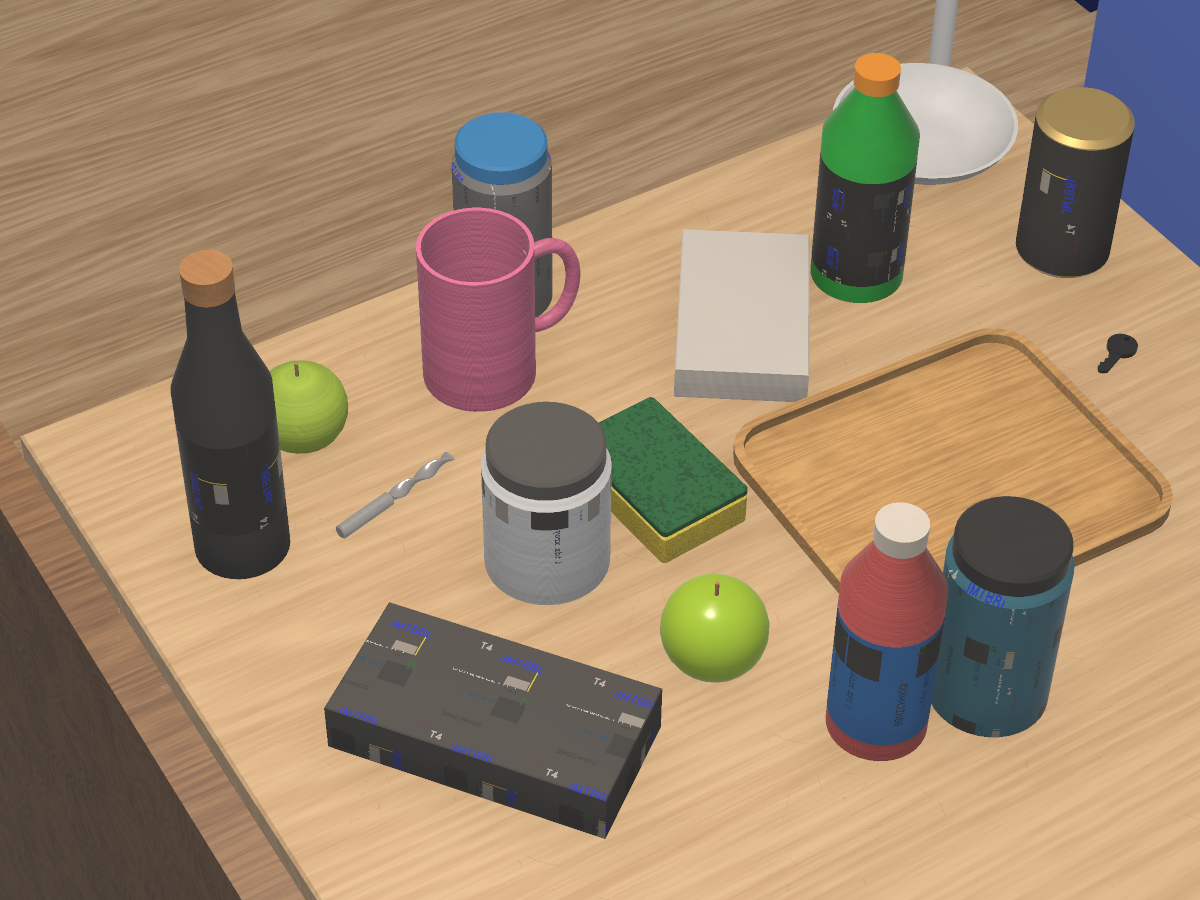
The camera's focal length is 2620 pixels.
is the bottle near x=887, y=639 over 0.4 feet wide
(yes/no) No.
Find the distance between the key near x=1118, y=351 and the camera. A rough figure will do. Use a full sentence. The depth of the key near x=1118, y=351 is 6 feet.
Determine whether the jar near x=546, y=503 is wider than 0.2 feet. (yes/no) Yes.
